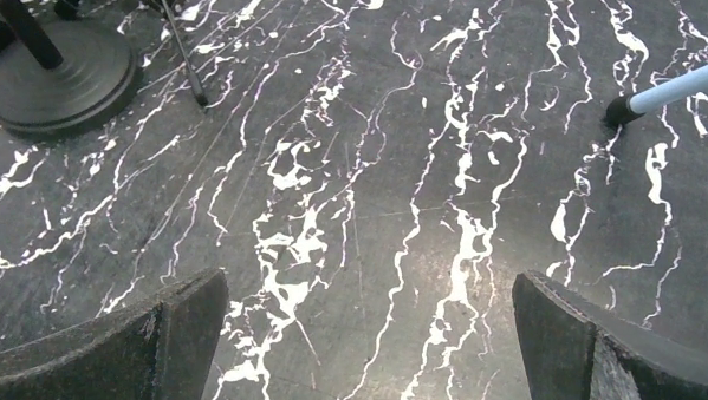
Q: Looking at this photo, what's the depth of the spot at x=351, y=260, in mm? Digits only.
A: 316
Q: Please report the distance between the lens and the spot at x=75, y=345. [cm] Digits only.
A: 9.1
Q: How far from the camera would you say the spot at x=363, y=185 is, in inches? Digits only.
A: 13.6
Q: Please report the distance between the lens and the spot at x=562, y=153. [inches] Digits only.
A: 13.7
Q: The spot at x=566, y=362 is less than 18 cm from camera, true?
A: yes
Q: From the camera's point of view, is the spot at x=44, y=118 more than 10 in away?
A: yes
